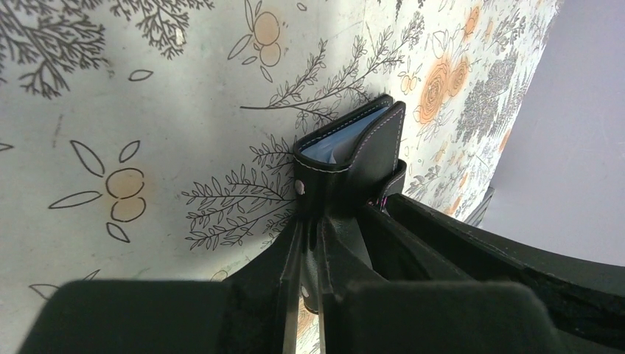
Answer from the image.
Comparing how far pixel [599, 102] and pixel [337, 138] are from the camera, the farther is pixel [599, 102].
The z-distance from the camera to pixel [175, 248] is 10.4 cm.
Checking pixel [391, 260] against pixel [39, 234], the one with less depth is pixel [39, 234].
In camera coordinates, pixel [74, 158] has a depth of 7.3 cm.
